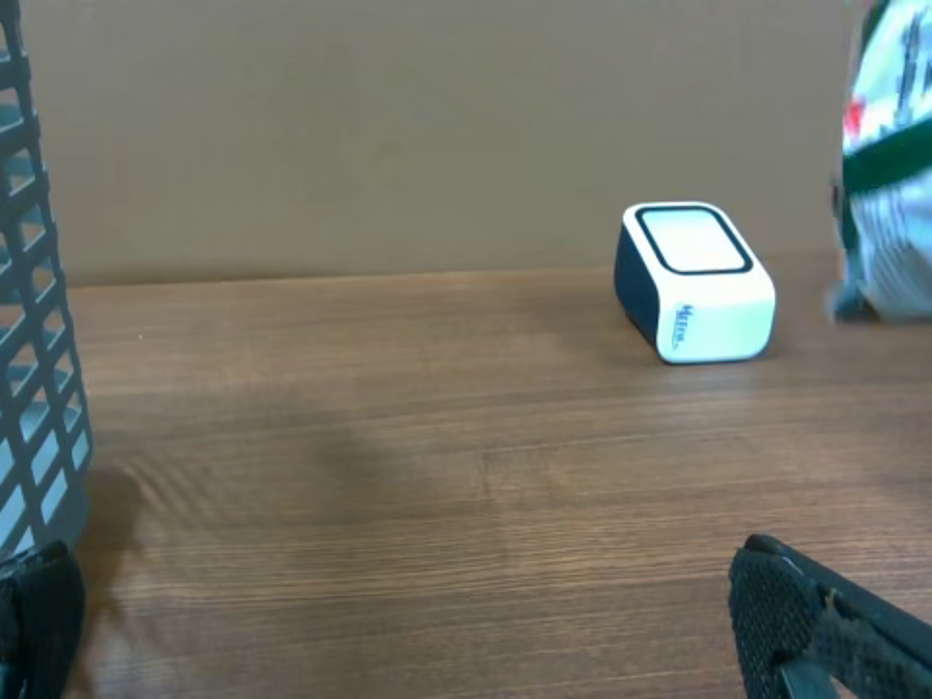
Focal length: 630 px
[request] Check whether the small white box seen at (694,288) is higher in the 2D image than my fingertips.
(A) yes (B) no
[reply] (A)
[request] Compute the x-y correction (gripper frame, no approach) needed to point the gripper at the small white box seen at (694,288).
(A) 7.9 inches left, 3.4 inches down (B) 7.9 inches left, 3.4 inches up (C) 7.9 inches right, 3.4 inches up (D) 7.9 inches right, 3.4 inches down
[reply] (D)
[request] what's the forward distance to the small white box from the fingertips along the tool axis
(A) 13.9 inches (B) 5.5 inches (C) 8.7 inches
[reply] (A)
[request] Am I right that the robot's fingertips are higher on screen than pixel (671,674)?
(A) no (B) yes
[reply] (B)
